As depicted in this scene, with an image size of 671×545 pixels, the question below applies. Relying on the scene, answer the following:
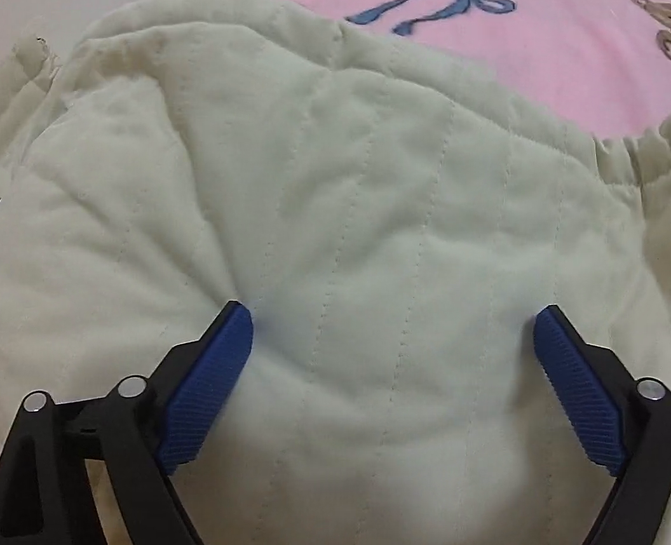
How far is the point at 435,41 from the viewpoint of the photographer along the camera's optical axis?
0.277m

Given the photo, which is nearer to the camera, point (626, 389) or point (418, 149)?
point (626, 389)

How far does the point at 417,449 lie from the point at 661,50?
1.432ft

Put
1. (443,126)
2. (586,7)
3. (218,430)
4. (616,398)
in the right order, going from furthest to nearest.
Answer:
(586,7) → (443,126) → (218,430) → (616,398)

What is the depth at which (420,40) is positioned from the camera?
278 millimetres

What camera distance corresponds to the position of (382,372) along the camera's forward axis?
4.05 inches

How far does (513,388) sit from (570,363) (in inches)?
0.93

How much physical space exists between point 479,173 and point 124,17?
0.169 meters

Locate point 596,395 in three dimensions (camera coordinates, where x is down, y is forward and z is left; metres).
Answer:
(0.030, 0.068, -0.055)

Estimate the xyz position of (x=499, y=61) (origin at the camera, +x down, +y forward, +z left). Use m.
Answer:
(-0.166, 0.257, -0.128)

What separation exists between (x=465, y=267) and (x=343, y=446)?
2.46 inches

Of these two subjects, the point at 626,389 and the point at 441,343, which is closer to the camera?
the point at 626,389

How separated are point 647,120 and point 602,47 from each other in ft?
0.366

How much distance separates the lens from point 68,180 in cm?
11.5

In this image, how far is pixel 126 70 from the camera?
0.430 ft

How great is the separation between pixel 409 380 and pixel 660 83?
0.345m

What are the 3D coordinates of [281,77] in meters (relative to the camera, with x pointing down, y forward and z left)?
(-0.068, 0.125, 0.021)

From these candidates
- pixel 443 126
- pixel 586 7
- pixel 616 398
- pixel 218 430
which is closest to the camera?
pixel 616 398

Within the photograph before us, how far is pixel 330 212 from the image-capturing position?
115mm

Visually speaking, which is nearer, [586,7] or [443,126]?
[443,126]

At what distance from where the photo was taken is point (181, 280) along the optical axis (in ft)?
0.372

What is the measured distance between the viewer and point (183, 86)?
0.125 m

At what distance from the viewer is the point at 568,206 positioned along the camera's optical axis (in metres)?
0.118
